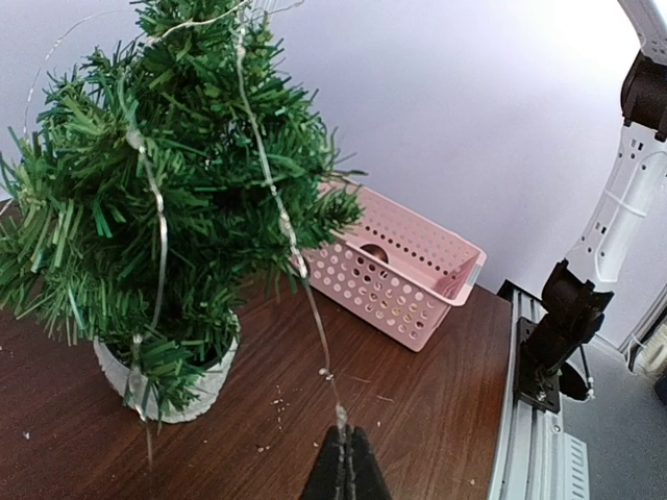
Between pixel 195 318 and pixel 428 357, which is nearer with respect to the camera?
pixel 195 318

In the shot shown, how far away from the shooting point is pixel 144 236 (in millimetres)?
111

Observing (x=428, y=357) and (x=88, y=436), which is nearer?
(x=88, y=436)

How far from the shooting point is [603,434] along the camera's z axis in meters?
0.33

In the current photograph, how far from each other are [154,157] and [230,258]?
0.154 ft

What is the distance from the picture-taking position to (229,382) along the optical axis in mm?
277

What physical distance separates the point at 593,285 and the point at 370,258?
26.7 centimetres

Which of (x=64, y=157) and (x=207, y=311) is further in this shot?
(x=207, y=311)

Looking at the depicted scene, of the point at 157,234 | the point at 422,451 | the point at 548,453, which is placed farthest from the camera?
the point at 548,453

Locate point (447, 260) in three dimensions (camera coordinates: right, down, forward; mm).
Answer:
(164, 0, 534)

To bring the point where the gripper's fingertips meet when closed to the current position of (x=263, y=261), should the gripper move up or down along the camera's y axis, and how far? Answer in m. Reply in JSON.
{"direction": "up", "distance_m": 0.053}

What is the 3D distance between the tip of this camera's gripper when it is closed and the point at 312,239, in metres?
0.10

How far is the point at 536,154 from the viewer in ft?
1.77

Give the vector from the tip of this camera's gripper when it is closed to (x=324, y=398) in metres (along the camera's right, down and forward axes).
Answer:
(-0.017, 0.069, 0.203)

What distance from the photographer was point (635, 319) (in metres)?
0.52

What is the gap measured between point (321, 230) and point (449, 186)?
1.717ft

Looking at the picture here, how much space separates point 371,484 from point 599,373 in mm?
592

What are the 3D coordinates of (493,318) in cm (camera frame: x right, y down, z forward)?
(23.5, 9.0, 51.0)

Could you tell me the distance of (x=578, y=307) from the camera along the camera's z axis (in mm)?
350

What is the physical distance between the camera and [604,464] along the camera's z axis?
29.0 centimetres

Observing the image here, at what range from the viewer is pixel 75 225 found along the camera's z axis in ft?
0.30

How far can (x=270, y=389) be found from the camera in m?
0.29

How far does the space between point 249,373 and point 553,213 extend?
56.7cm

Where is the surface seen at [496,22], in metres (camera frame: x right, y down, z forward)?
(0.274, -0.425, 0.486)

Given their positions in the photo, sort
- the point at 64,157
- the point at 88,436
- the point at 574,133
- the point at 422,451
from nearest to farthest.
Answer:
the point at 64,157, the point at 88,436, the point at 422,451, the point at 574,133

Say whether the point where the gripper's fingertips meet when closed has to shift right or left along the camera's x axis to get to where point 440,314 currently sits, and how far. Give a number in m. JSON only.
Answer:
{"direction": "right", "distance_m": 0.099}

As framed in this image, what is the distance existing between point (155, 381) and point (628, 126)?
0.46m
